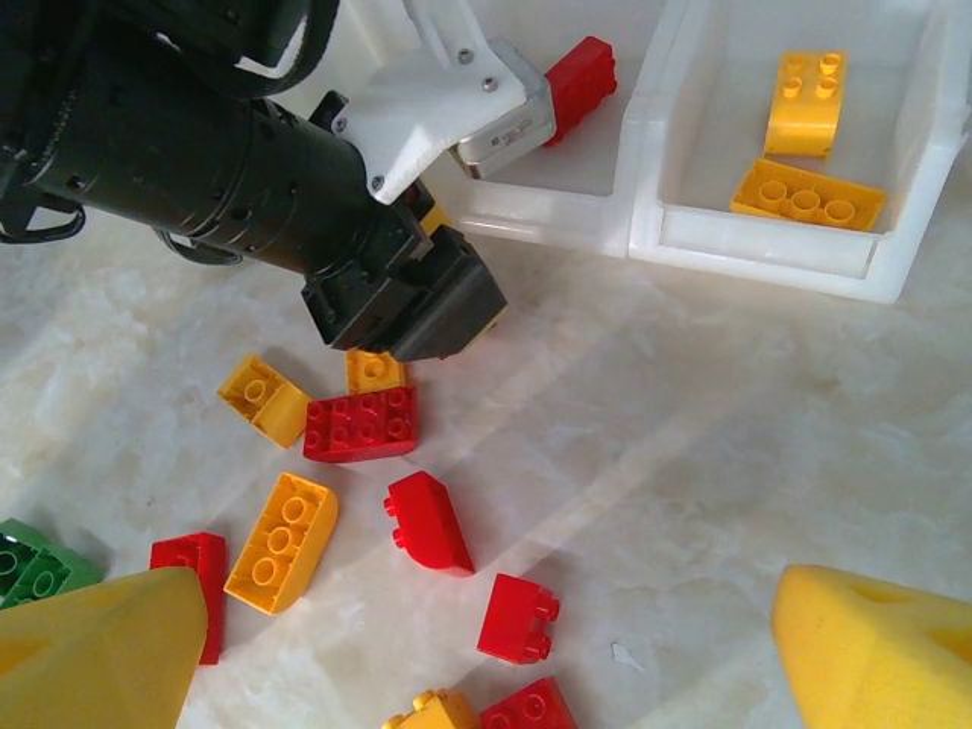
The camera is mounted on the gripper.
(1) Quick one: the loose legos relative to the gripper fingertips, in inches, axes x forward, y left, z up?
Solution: (8.5, 2.6, 0.3)
